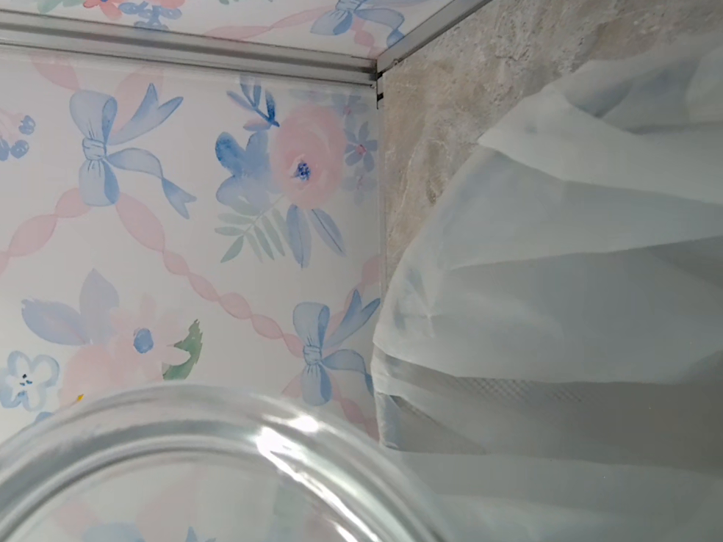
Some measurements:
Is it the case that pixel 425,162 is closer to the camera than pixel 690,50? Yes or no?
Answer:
No.
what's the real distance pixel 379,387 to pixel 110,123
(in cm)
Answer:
52.0 cm.
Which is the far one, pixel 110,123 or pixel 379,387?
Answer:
Pixel 110,123.
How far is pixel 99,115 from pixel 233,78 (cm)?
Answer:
20.3 cm.
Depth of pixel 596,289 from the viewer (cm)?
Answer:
24.8 cm.
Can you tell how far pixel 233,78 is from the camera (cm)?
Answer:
70.0 cm.
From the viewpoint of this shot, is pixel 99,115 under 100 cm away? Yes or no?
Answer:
Yes.
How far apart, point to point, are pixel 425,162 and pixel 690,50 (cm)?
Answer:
51.1 cm.
